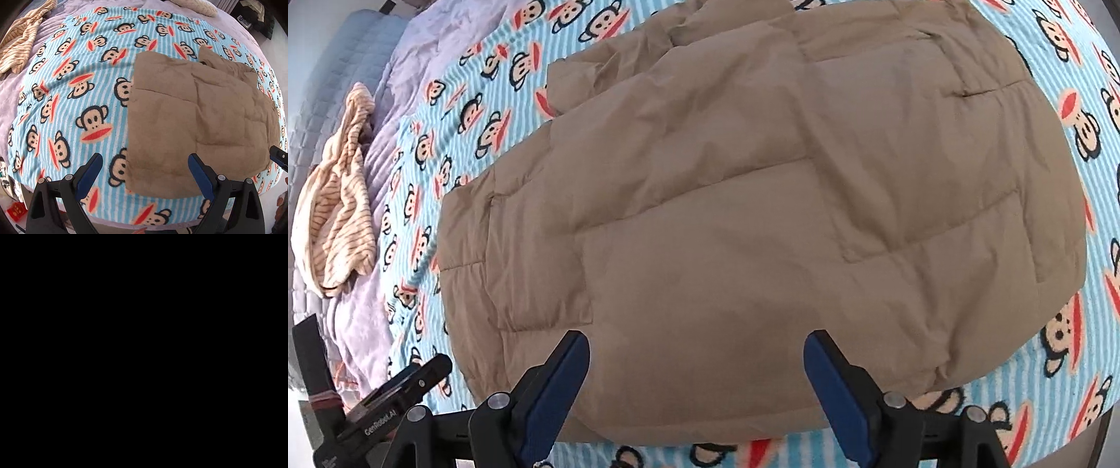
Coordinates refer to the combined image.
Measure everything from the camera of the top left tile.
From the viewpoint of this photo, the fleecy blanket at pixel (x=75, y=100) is 216 mm away.
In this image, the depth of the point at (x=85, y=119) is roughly 209 mm.
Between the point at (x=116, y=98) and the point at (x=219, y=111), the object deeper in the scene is the point at (x=116, y=98).
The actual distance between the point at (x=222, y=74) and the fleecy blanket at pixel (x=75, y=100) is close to 333 mm.
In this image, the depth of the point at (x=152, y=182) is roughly 154 mm.
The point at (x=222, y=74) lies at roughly 182 mm from the camera.
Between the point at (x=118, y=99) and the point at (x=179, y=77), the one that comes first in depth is the point at (x=179, y=77).
